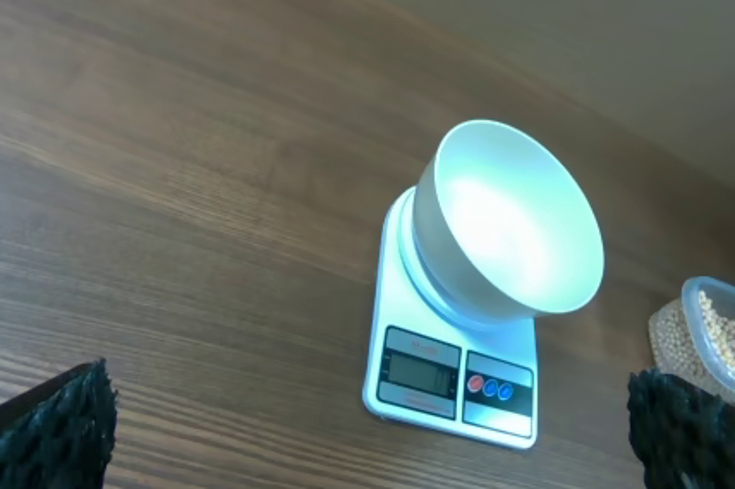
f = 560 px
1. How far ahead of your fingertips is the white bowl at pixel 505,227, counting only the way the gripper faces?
0.370 metres
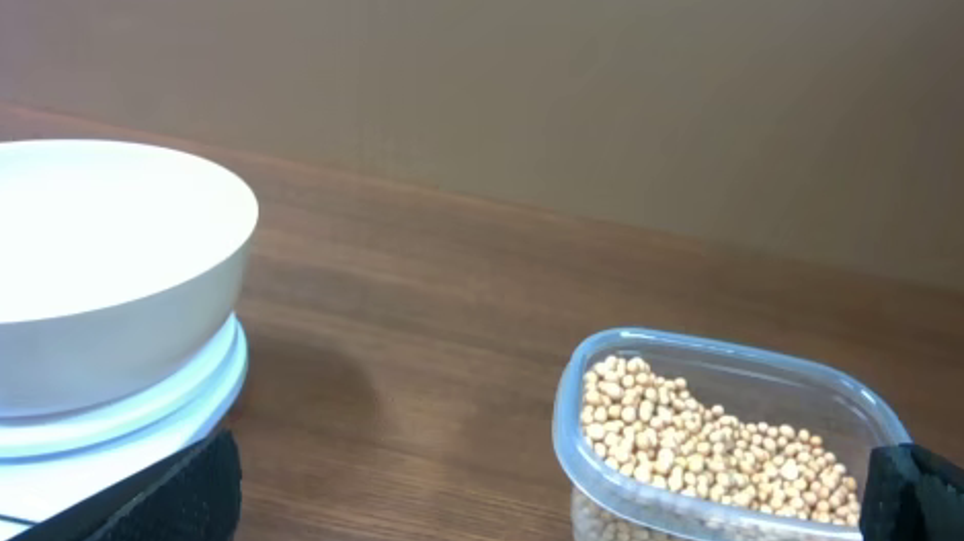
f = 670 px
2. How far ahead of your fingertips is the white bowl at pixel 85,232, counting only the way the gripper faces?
0.251 metres
